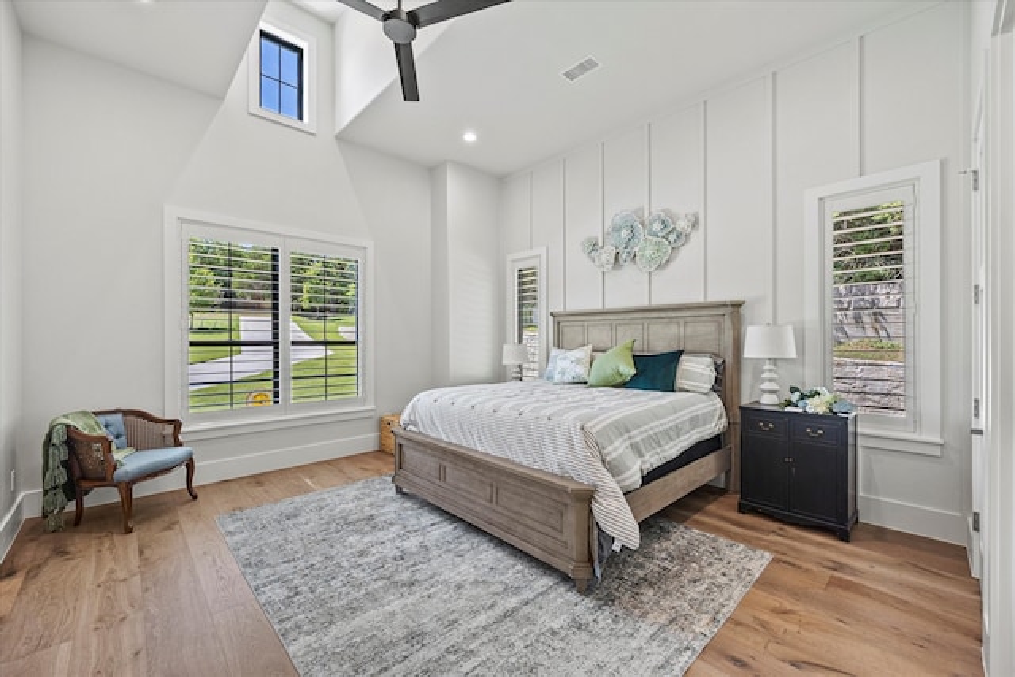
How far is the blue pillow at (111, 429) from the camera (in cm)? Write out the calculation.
Endpoints: (107, 413), (126, 447)
Physical span ≈ 29.2 cm
Span in the image = √((126 - 107)² + (447 - 413)²) = 39 px
Focal length ≈ 450 px
Depth = focal length · physical span / span in the image = 450 · 29.2 / 39 = 336.9 cm
